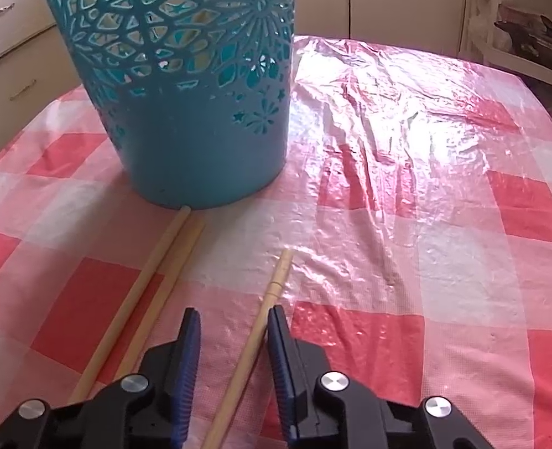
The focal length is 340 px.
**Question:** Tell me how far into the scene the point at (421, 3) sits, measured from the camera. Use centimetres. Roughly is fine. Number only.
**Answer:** 81

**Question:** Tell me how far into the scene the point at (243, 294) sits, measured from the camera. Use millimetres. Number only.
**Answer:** 141

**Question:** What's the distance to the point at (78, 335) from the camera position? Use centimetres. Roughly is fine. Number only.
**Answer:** 13

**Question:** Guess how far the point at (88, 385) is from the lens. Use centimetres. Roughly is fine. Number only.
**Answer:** 11

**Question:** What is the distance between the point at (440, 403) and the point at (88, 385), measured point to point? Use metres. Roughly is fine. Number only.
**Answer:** 0.12

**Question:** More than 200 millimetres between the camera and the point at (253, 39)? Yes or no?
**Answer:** no

